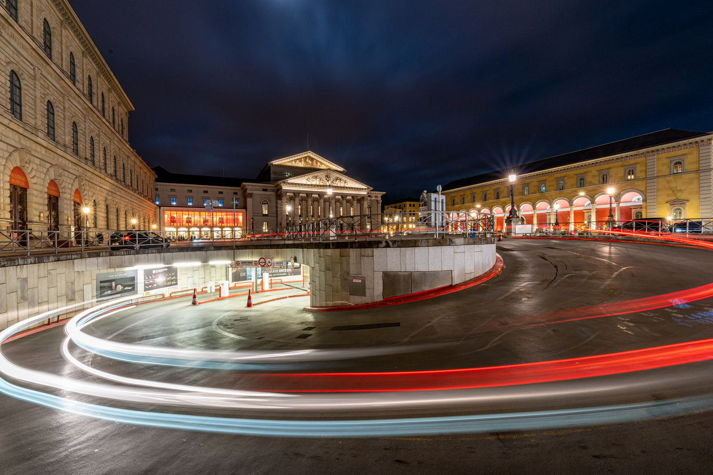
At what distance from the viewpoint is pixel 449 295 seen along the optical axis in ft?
36.6

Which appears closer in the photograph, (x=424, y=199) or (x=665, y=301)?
(x=665, y=301)

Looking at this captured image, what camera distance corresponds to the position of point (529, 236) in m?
30.5

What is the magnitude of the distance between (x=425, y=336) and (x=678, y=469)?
4.75 meters

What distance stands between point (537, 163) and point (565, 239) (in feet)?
148

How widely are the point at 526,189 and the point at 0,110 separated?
68.0m

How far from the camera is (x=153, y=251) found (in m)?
17.7

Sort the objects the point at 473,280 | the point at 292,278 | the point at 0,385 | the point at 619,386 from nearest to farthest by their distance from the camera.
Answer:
the point at 619,386 → the point at 0,385 → the point at 473,280 → the point at 292,278

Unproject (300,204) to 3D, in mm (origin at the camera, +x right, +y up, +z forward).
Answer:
(-14409, 8486, 75688)

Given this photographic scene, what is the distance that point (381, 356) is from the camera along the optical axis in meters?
6.43

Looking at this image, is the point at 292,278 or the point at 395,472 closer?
the point at 395,472

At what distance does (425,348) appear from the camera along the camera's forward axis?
6.68 meters

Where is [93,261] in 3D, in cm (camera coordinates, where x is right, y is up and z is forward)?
(-1324, -121, 1470)

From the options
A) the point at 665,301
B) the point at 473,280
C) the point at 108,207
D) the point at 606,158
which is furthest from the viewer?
the point at 606,158

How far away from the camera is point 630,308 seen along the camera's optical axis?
7957 millimetres

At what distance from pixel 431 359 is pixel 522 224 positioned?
43.3 m

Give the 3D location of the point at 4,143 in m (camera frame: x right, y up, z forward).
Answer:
(-20.10, 5.39, 16.70)

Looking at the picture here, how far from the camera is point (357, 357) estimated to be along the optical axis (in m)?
6.50

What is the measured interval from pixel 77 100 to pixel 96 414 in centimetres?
3325

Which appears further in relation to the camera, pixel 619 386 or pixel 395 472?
pixel 619 386

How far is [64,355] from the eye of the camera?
8133mm

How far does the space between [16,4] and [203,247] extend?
19.0 metres

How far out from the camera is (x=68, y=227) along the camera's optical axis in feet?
77.9
